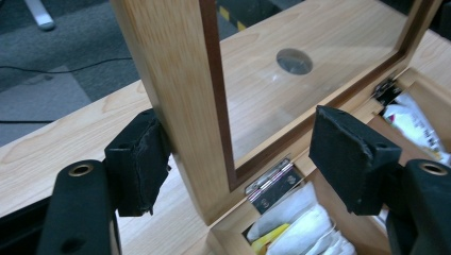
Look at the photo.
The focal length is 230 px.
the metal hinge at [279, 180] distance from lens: 14.3 centimeters
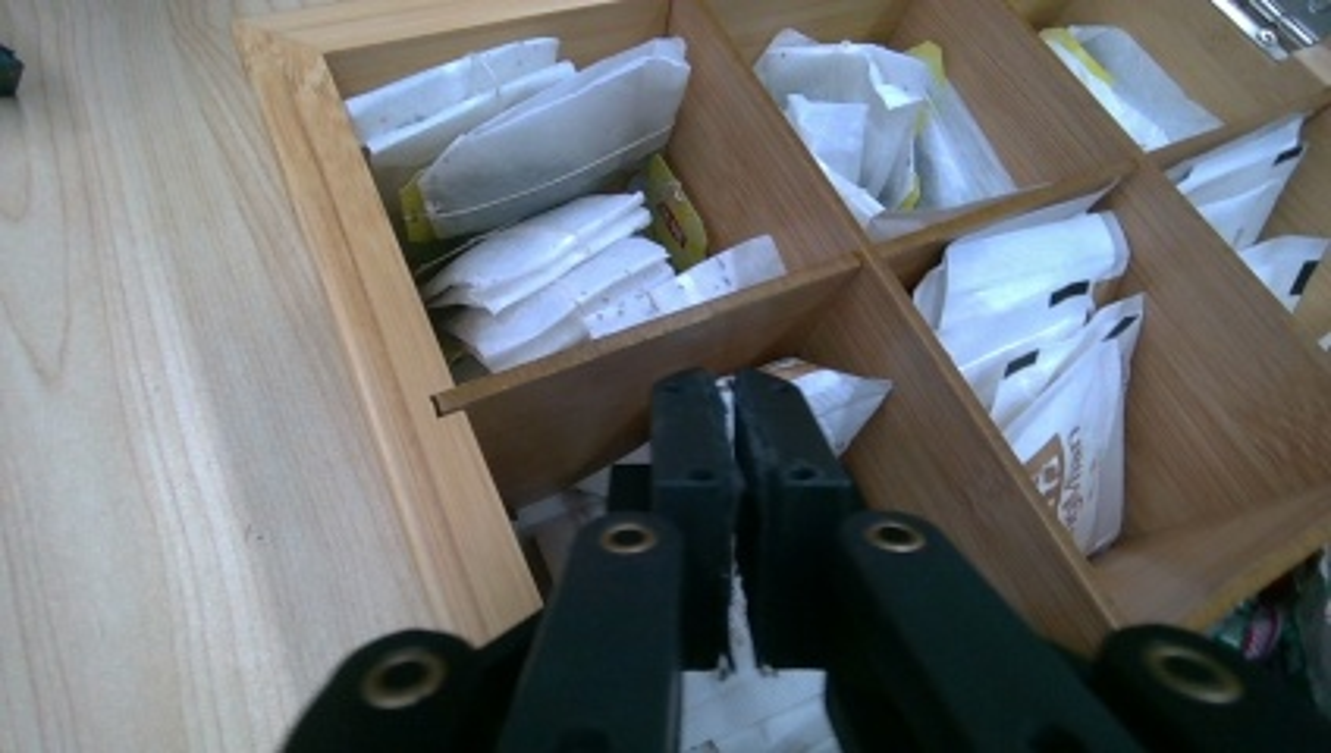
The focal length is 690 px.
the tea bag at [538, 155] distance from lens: 12.9 centimeters
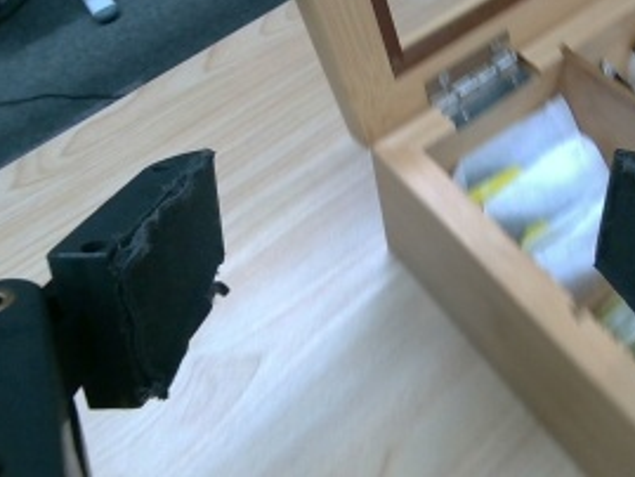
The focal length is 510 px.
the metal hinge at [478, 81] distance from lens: 18.1 centimeters
